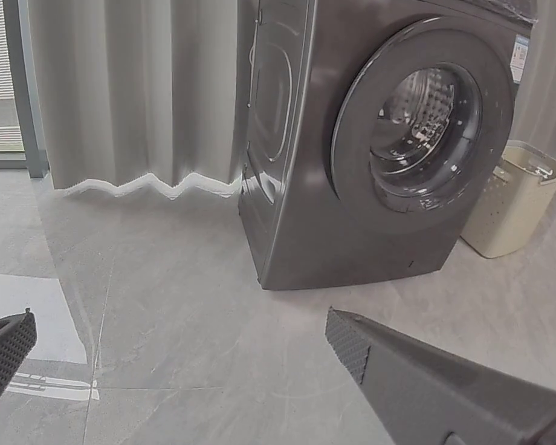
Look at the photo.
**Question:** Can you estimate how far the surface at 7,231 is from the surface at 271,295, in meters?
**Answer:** 0.835 m.

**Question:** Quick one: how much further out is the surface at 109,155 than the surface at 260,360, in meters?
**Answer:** 0.282 m.

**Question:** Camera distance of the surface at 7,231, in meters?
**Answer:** 0.757 m.

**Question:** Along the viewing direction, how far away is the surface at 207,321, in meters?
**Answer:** 0.734 m.

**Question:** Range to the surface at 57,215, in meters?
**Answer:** 0.879 m.

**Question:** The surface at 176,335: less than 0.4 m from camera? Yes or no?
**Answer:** No.

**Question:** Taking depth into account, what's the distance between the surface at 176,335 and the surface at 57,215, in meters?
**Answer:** 0.603 m.

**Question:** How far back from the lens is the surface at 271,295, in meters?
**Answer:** 0.842 m.

